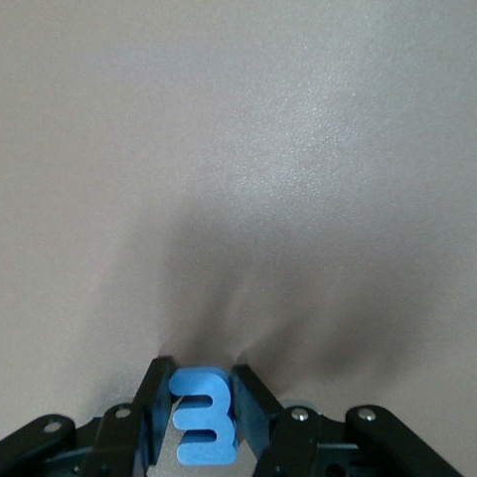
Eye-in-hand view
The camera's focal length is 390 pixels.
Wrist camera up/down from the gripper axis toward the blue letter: Down.
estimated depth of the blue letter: 6 in.
